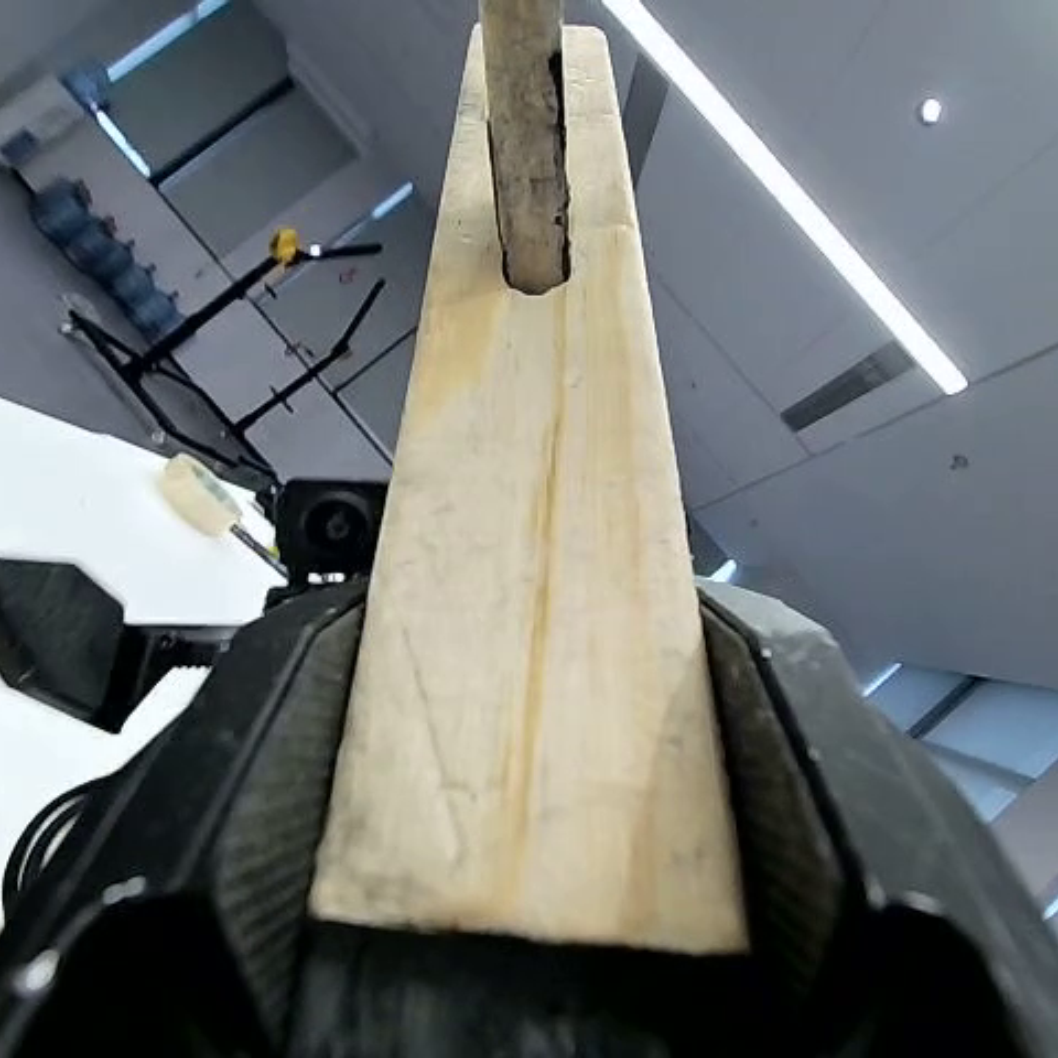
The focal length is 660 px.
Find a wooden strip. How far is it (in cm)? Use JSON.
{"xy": [519, 31], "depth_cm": 9.2}
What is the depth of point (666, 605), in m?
0.08
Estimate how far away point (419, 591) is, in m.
0.08
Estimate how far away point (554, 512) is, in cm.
8.7
